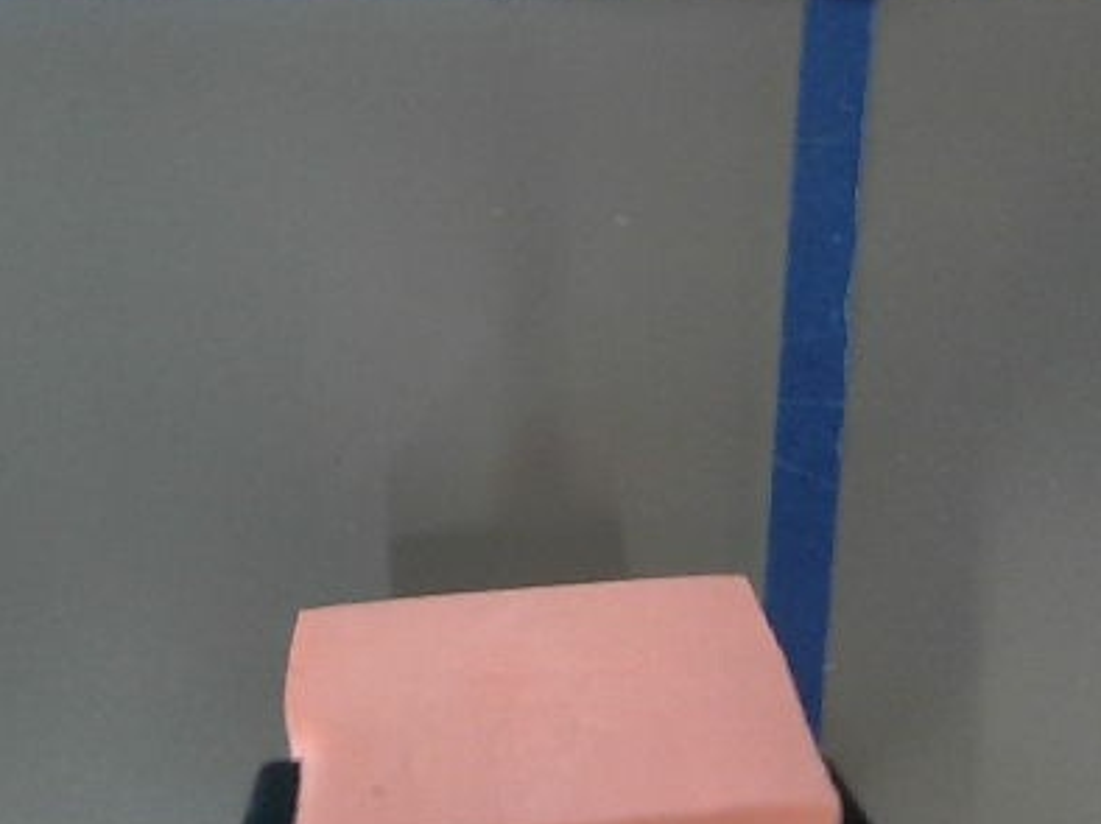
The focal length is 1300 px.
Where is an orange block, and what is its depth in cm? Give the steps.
Location: (568, 805)
Edges: (300, 804), (836, 804)
Span in the image = 836 - 300 = 536 px
Real span ≈ 5.6 cm
Depth = focal length · real span / span in the image = 1300 · 5.6 / 536 = 13.6 cm
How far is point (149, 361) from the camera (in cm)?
20.2
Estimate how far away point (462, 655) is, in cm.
16.2
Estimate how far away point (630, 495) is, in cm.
19.7
